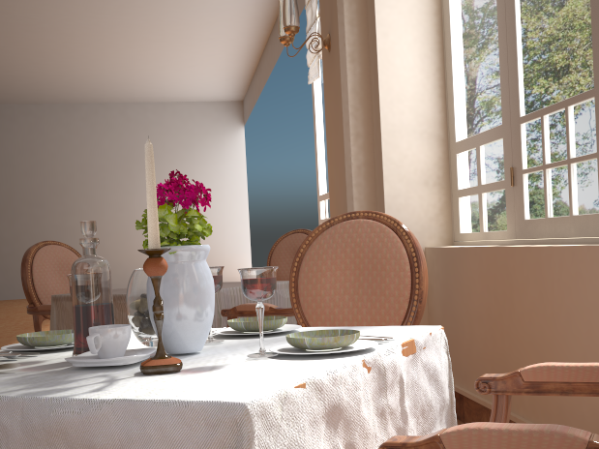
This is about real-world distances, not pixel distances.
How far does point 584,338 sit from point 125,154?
16.7 metres

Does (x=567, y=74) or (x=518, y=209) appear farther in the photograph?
(x=518, y=209)

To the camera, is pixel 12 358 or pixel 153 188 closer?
pixel 153 188

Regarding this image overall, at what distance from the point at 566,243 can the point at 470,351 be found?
840 millimetres

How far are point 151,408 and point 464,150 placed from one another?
10.9 ft

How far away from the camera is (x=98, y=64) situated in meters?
14.8

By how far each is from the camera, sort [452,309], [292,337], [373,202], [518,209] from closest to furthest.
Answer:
1. [292,337]
2. [518,209]
3. [452,309]
4. [373,202]

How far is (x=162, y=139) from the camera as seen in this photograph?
1865cm

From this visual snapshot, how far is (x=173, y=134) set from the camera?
18684 mm

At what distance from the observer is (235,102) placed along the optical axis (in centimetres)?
1888

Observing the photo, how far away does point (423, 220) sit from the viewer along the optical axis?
4.33 metres

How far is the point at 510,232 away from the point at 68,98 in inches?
610

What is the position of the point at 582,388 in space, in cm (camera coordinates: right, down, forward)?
(47, 27, 139)

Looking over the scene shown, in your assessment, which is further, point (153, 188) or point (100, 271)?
point (100, 271)

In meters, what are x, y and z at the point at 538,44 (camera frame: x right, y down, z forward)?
(0.91, -0.68, 3.23)

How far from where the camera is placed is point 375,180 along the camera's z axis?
4.47m

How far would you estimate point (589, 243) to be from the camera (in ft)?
9.34

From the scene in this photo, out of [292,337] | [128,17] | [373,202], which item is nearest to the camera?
[292,337]

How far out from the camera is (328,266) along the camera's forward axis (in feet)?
7.51

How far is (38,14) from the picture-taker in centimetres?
1166

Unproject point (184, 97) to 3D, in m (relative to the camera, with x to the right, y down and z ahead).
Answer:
(-2.36, -2.62, 18.18)

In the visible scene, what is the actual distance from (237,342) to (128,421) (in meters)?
0.55

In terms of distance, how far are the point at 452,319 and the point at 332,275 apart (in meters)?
1.78
